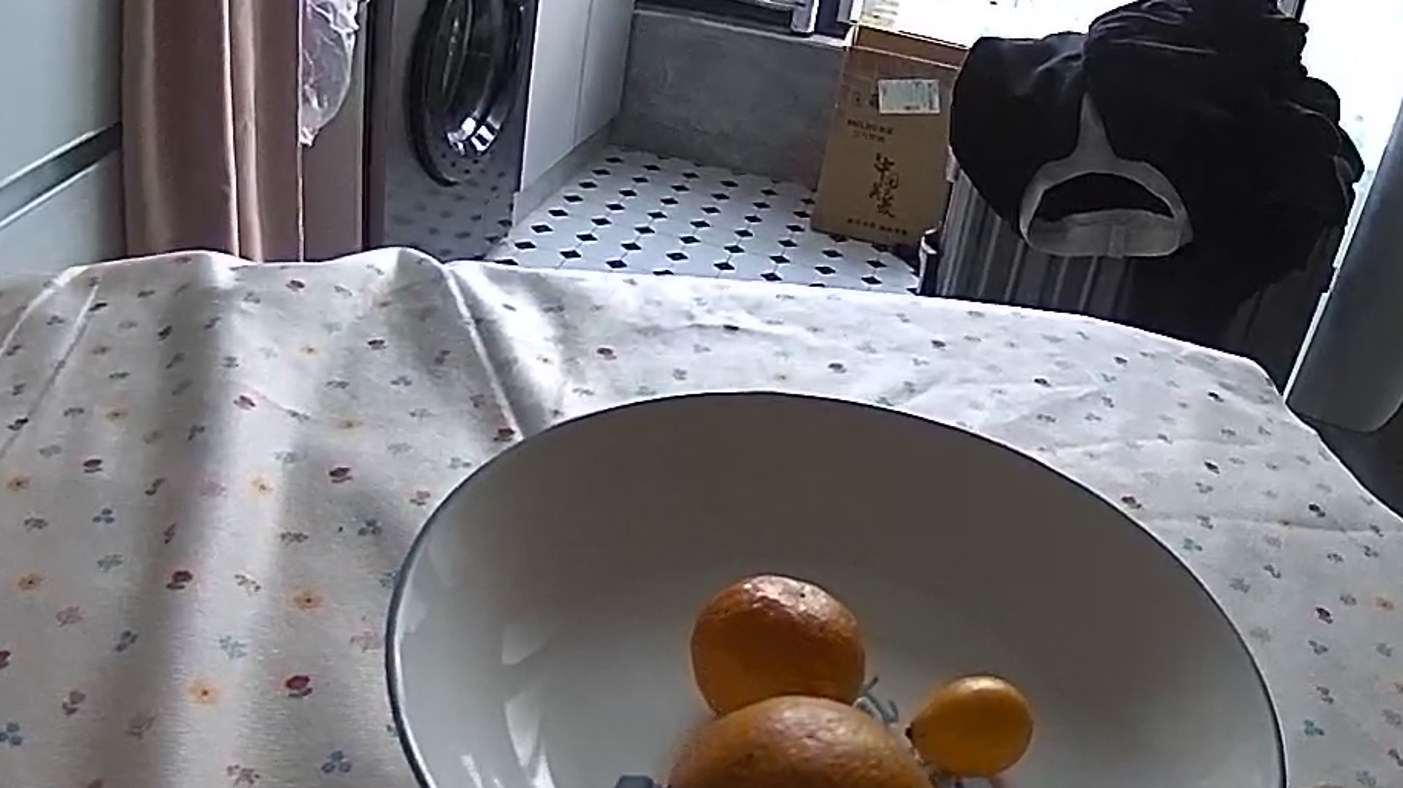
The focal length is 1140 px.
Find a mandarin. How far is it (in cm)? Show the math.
Location: (776, 644)
Opposite edges: (689, 650), (863, 635)
Span in pixels = √((863 - 689)² + (650 - 635)²) = 175 px
True span ≈ 3.9 cm
Distance from the camera = focal length × true span / span in pixels = 1140 × 3.9 / 175 = 25.4 cm
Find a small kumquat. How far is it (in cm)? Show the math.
Location: (974, 724)
Opposite edges: (938, 687), (1008, 769)
Span in pixels = √((1008 - 938)² + (769 - 687)²) = 108 px
True span ≈ 2.6 cm
Distance from the camera = focal length × true span / span in pixels = 1140 × 2.6 / 108 = 27.4 cm
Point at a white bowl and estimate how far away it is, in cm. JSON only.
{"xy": [548, 552], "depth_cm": 27.7}
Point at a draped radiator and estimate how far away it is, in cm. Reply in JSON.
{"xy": [1146, 167], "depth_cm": 108.9}
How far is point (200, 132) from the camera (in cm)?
99.4
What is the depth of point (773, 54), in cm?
251.7
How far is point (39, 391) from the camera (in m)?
0.326
